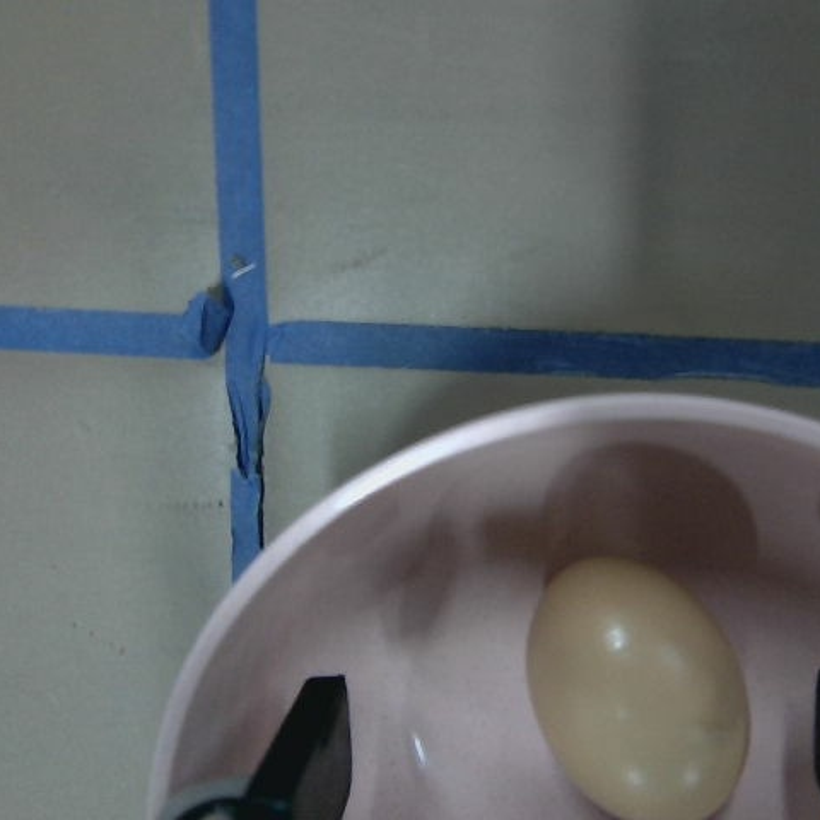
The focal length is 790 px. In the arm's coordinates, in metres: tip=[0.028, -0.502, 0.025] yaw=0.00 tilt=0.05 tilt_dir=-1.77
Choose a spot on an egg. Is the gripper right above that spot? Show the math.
Egg: pixel (634, 673)
Spot straight below the gripper: (576, 697)
Offset right in the picture ≈ 0.011 m
Offset up in the picture ≈ 0.009 m
Picture right, in the arm's axes = (cos(yaw), sin(yaw)) = (cos(0.00), sin(0.00)) = (1.000, 0.000)
Picture up, in the arm's axes = (-sin(yaw), cos(yaw)) = (0.000, 1.000)
Move = offset right × picture right + offset up × picture up = 0.011 × (1.000, 0.000) + 0.009 × (0.000, 1.000) = (0.011, 0.009) m
Target = tip + move = (0.028, -0.502) + (0.011, 0.009) = (0.039, -0.493) m
Length of the move = √(0.011² + 0.009²) = 0.014 m
Lined up (within 0.02 m)? 0.014 < 0.02, so yes
